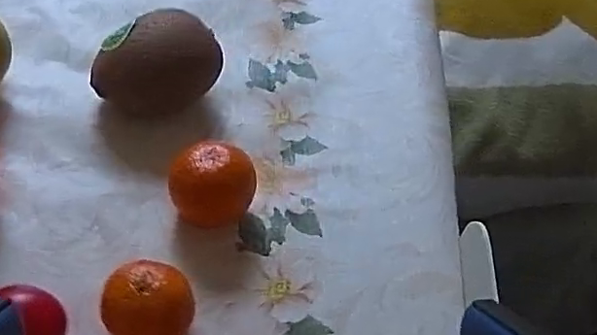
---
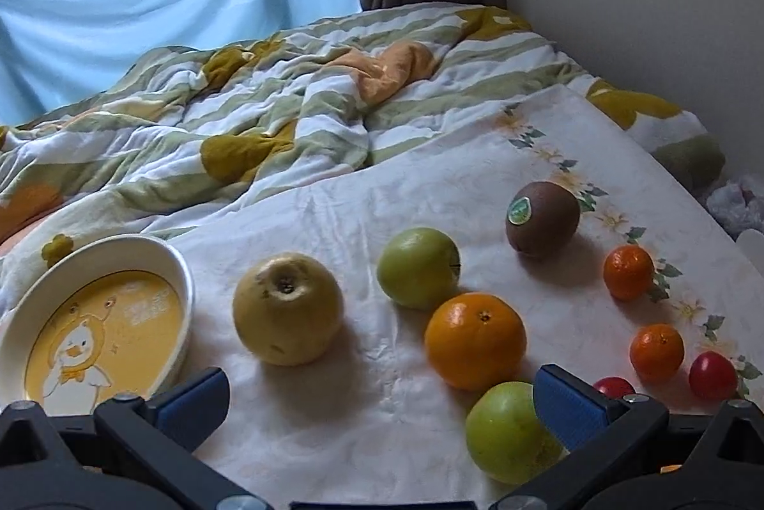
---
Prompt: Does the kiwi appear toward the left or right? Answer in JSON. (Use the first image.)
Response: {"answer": "left"}

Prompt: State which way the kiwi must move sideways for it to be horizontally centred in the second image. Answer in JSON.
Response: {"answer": "left"}

